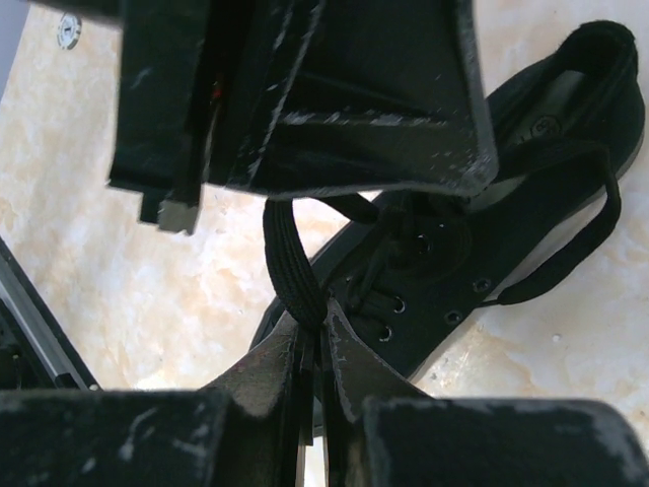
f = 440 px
From the lens, the spot at (277, 370) is about 3.4 inches away.
Looking through the camera, the spot at (145, 165) is about 2.9 inches away.
When the spot at (518, 63) and the spot at (179, 219) are compared by distance to the camera, the closer is the spot at (179, 219).
The direct distance between the spot at (376, 375) and the spot at (251, 81) works out to 2.3 inches.
